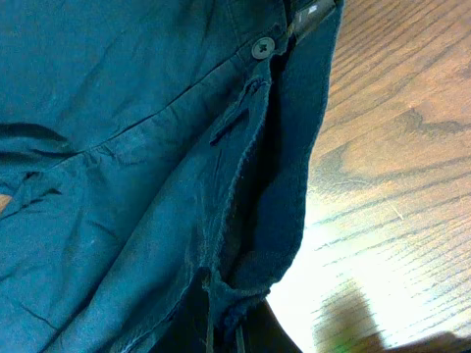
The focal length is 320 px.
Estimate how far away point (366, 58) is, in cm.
25.0
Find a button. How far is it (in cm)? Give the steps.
Location: (262, 46)
Endpoints: (253, 57), (271, 39)
Apparent span = sqrt((271 - 253)^2 + (57 - 39)^2) = 25 px
Physical span ≈ 2.0 cm
Depth = focal length * physical span / apparent span = 320 * 2.0 / 25 = 25.6 cm
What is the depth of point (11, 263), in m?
0.341
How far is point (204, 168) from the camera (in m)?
0.287
